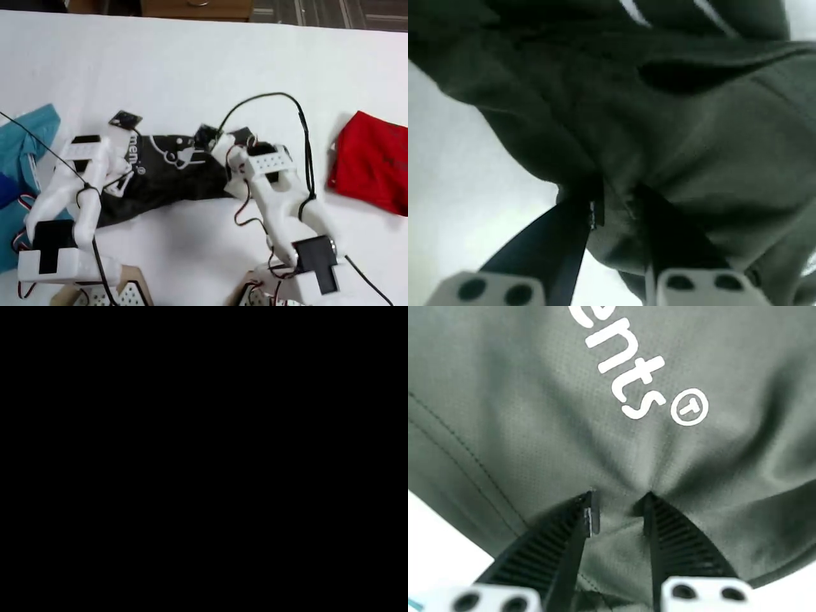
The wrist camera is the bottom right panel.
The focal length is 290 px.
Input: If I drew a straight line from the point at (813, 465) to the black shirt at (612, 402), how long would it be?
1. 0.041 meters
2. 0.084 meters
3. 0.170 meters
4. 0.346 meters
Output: 2
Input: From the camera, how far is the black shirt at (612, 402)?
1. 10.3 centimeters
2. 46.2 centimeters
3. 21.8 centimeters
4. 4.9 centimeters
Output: 1
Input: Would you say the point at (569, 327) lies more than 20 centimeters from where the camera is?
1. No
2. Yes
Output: 1
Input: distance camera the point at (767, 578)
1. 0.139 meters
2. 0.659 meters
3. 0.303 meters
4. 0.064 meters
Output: 1
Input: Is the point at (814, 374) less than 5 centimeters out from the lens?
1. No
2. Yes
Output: 1
